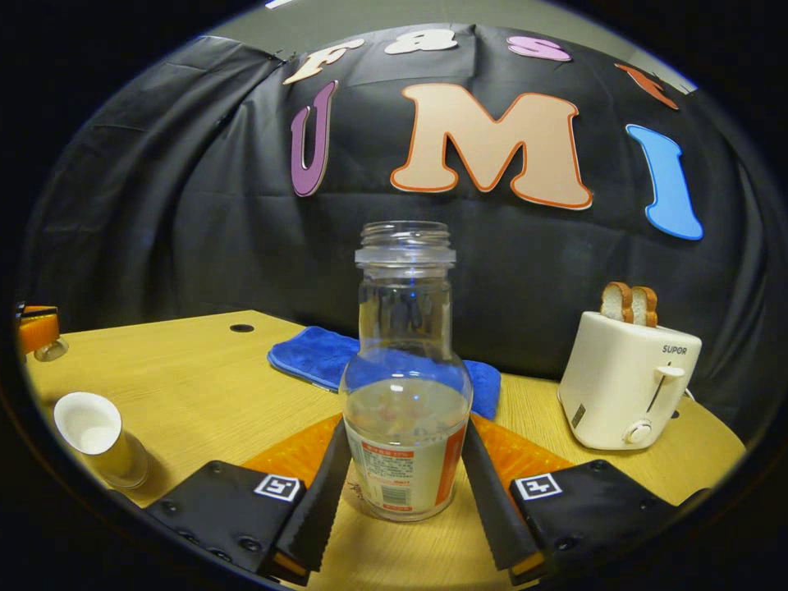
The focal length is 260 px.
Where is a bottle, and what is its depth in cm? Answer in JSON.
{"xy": [404, 382], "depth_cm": 9.1}
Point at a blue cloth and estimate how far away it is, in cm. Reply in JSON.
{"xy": [313, 355], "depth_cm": 37.4}
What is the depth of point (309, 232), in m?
0.551
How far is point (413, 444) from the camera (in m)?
0.085
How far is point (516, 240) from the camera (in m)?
0.402
